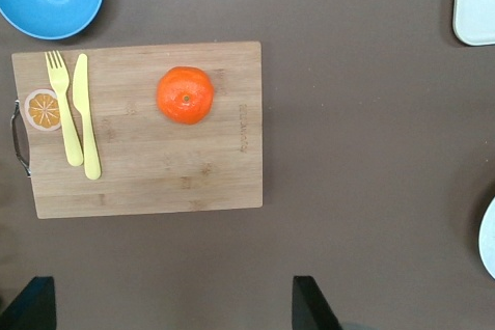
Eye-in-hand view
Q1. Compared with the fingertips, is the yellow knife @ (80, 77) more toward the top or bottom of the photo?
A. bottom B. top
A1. B. top

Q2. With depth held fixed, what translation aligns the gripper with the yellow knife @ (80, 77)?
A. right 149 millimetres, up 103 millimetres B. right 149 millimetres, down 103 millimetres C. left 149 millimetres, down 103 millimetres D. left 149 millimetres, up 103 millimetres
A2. D. left 149 millimetres, up 103 millimetres

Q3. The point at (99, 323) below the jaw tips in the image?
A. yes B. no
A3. A. yes

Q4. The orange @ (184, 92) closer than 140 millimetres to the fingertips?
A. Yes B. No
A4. B. No

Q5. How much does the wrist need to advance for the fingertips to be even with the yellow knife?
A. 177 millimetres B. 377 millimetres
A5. B. 377 millimetres

